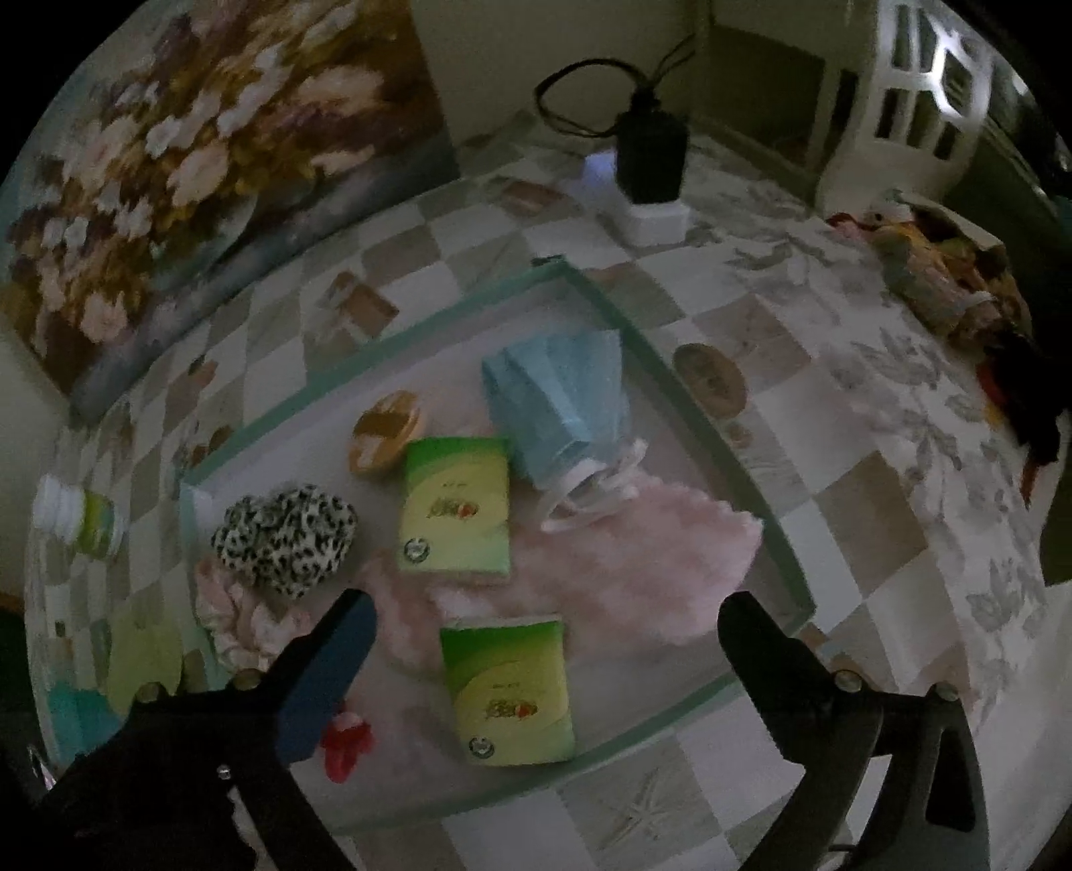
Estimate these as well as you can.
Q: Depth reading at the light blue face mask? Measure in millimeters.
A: about 179 millimeters
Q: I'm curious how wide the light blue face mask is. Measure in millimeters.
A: about 56 millimeters
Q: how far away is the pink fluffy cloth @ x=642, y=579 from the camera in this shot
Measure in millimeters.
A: about 156 millimeters
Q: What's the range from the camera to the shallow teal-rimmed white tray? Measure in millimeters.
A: about 156 millimeters
